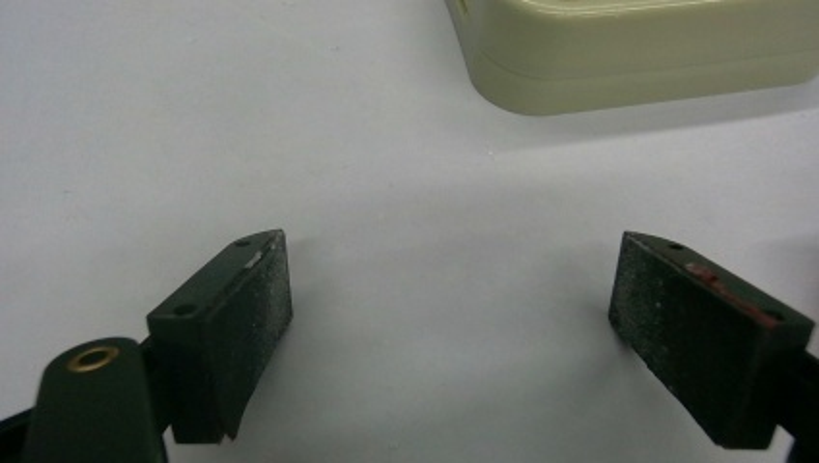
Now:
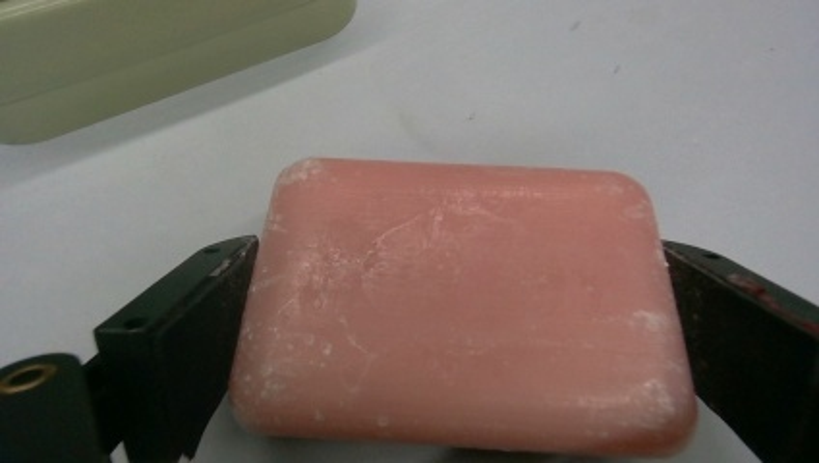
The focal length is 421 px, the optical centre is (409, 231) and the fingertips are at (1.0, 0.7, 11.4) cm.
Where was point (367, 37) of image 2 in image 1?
out of view
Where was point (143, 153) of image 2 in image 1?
[636, 149]
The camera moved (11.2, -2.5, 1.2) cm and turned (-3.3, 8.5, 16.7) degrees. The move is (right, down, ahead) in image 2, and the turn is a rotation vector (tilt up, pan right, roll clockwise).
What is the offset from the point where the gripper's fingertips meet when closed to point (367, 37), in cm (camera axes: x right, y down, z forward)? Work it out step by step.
Match in image 1: out of view, so can't triangulate
Depth ≈ 13.9 cm
Right of the camera = (x - centre x) × depth / focal length = (367 - 409) × 13.9 / 421 = -1.4 cm
Down from the camera = (y - centre y) × depth / focal length = (37 - 231) × 13.9 / 421 = -6.4 cm
Offset = (right, down, depth) - fingertips = (-1.4, -6.4, 13.9) - (1.0, 0.7, 11.4) = (-2.4, -7.1, 2.5) cm
Between the fingers? no
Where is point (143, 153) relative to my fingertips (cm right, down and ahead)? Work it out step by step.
Match in image 1: (636, 149)
Lens distortion: small
Without the rotation = (636, 149) rotated by (3.3, -8.5, -16.7) degrees = (530, 79)
Parallax in x = 530 - 143 = 387 px
Pixels from centre = 530 - 409 = 121 px
Depth = (focal length × move right - pixels from centre × move ahead) / parallax = (421 × 11.2 - 121 × 1.2) / 387 = (4715.2 - 145.2) / 387 = 4570 / 387 = 11.8 cm
Right of the camera = (x - centre x) × depth / focal length = (143 - 409) × 11.8 / 421 = -7.5 cm
Down from the camera = (y - centre y) × depth / focal length = (153 - 231) × 11.8 / 421 = -2.2 cm
Offset = (right, down, depth) - fingertips = (-7.5, -2.2, 11.8) - (1.0, 0.7, 11.4) = (-8.5, -2.9, 0.4) cm
Between the fingers? no
